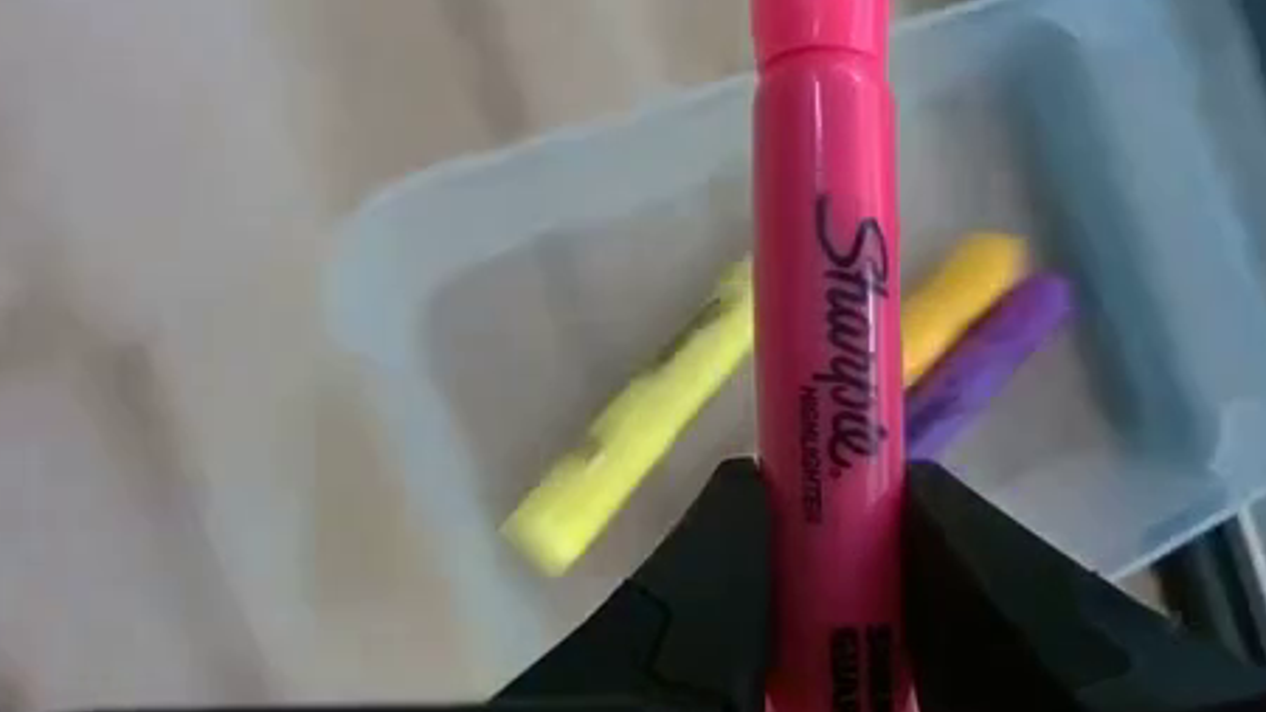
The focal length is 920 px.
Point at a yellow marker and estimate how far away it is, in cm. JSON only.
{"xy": [580, 493], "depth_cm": 21.6}
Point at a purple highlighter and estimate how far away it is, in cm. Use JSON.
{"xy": [949, 395], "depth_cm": 24.1}
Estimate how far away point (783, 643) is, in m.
0.092
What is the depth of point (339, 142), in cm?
21.5
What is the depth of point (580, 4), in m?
0.235
